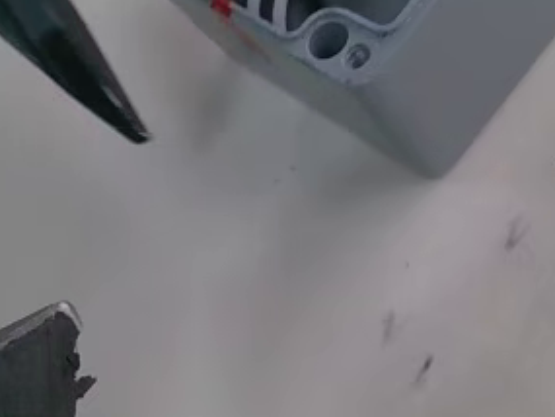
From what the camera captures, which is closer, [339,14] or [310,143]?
[339,14]

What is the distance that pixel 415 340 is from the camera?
0.145m

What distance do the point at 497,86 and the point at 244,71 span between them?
0.208 feet

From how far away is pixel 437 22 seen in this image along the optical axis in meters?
0.125

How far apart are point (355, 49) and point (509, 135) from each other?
0.048m

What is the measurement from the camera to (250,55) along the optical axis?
0.557 feet

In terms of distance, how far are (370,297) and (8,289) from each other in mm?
91

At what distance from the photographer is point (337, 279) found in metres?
0.156

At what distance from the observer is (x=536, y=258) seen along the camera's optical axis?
0.145 meters

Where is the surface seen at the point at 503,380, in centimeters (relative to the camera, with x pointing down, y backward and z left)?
(3.1, -13.7, -4.0)

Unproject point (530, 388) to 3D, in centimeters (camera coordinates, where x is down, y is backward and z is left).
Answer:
(3.2, -13.5, -4.5)

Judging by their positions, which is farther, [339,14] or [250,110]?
[250,110]

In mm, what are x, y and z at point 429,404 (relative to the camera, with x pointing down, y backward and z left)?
(36, -139, -28)

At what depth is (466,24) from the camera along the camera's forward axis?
0.132 meters

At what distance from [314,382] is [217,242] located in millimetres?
39

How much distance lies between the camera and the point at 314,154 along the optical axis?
6.73 inches

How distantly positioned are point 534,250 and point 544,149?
0.022 metres

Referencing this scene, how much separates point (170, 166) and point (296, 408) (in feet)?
0.219

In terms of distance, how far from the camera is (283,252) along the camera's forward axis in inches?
6.40

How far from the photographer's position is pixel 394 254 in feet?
0.507
